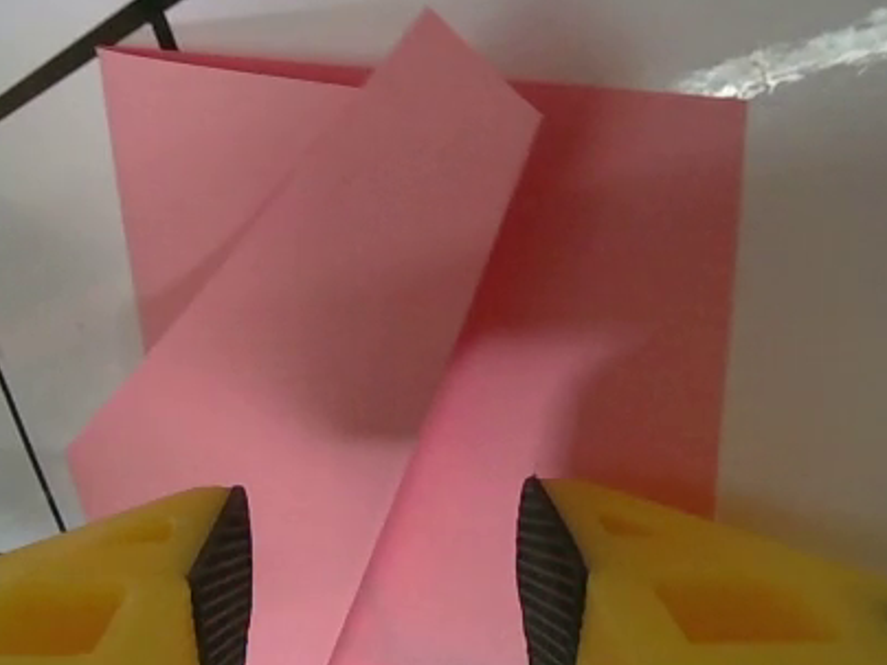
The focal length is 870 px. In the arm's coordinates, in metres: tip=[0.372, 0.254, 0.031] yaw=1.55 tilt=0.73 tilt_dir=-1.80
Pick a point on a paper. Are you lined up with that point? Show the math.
Paper: at (389, 242)
Going straight down, the gripper lands at: (477, 454)
Error right in the image: about -0.010 m
Error up in the image: about 0.027 m
Image right, in the arm's axes = (cos(yaw), sin(yaw)) = (cos(1.55), sin(1.55)) = (0.021, 1.000)
Image up, in the arm's axes = (-sin(yaw), cos(yaw)) = (-1.000, 0.021)
Move = error right * image right + error up * image up = -0.010 * (0.021, 1.000) + 0.027 * (-1.000, 0.021) = (-0.027, -0.009) m
Goal = tip + move = (0.372, 0.254) + (-0.027, -0.009) = (0.345, 0.245) m
Distance to move = sqrt((-0.027)^2 + (-0.009)^2) = 0.028 m
Lined up (within 0.02 m)? 0.028 >= 0.02, so no
